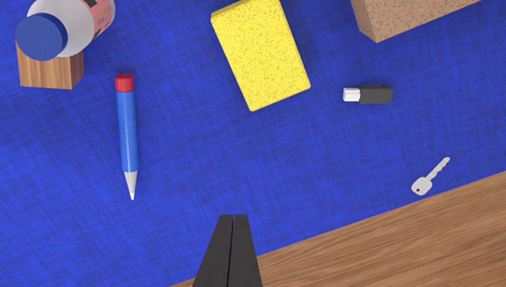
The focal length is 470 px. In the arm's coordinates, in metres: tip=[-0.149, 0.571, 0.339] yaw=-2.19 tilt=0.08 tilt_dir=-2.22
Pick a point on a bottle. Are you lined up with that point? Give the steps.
Bottle: pixel (62, 27)
Going straight down, the gripper lands at: (224, 43)
Offset right in the image ~ -0.109 m
Offset up in the image ~ 0.036 m
Image right, in the arm's axes = (cos(yaw), sin(yaw)) = (cos(-2.19), sin(-2.19)) = (-0.580, -0.814)
Image up, in the arm's axes = (-sin(yaw), cos(yaw)) = (0.814, -0.580)
Move = offset right * image right + offset up * image up = -0.109 * (-0.580, -0.814) + 0.036 * (0.814, -0.580) = (0.093, 0.068) m
Goal = tip + move = (-0.149, 0.571) + (0.093, 0.068) = (-0.056, 0.639) m
Length of the move = sqrt(0.093**2 + 0.068**2) = 0.115 m
Lined up (within 0.02 m)? 0.115 >= 0.02, so no
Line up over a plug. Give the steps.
Plug: pixel (369, 94)
Going straight down, the gripper lands at: (224, 43)
Offset right in the image ~ 0.143 m
Offset up in the image ~ -0.060 m
Image right, in the arm's axes = (cos(yaw), sin(yaw)) = (cos(-2.19), sin(-2.19)) = (-0.580, -0.814)
Image up, in the arm's axes = (-sin(yaw), cos(yaw)) = (0.814, -0.580)
Move = offset right * image right + offset up * image up = 0.143 * (-0.580, -0.814) + (-0.060) * (0.814, -0.580) = (-0.132, -0.082) m
Goal = tip + move = (-0.149, 0.571) + (-0.132, -0.082) = (-0.281, 0.489) m
Length of the move = sqrt((-0.132)**2 + (-0.082)**2) = 0.155 m
Lined up already (within 0.02 m)? 0.155 >= 0.02, so no
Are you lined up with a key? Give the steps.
Key: pixel (425, 181)
Going straight down, the gripper lands at: (224, 43)
Offset right in the image ~ 0.222 m
Offset up in the image ~ -0.172 m
Image right, in the arm's axes = (cos(yaw), sin(yaw)) = (cos(-2.19), sin(-2.19)) = (-0.580, -0.814)
Image up, in the arm's axes = (-sin(yaw), cos(yaw)) = (0.814, -0.580)
Move = offset right * image right + offset up * image up = 0.222 * (-0.580, -0.814) + (-0.172) * (0.814, -0.580) = (-0.269, -0.081) m
Goal = tip + move = (-0.149, 0.571) + (-0.269, -0.081) = (-0.418, 0.490) m
Length of the move = sqrt((-0.269)**2 + (-0.081)**2) = 0.281 m
Lined up (within 0.02 m)? 0.281 >= 0.02, so no
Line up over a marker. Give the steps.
Marker: pixel (127, 128)
Going straight down, the gripper lands at: (224, 43)
Offset right in the image ~ -0.101 m
Offset up in the image ~ -0.086 m
Image right, in the arm's axes = (cos(yaw), sin(yaw)) = (cos(-2.19), sin(-2.19)) = (-0.580, -0.814)
Image up, in the arm's axes = (-sin(yaw), cos(yaw)) = (0.814, -0.580)
Move = offset right * image right + offset up * image up = -0.101 * (-0.580, -0.814) + (-0.086) * (0.814, -0.580) = (-0.011, 0.132) m
Goal = tip + move = (-0.149, 0.571) + (-0.011, 0.132) = (-0.160, 0.703) m
Length of the move = sqrt((-0.011)**2 + 0.132**2) = 0.132 m
Lined up already (within 0.02 m)? 0.132 >= 0.02, so no
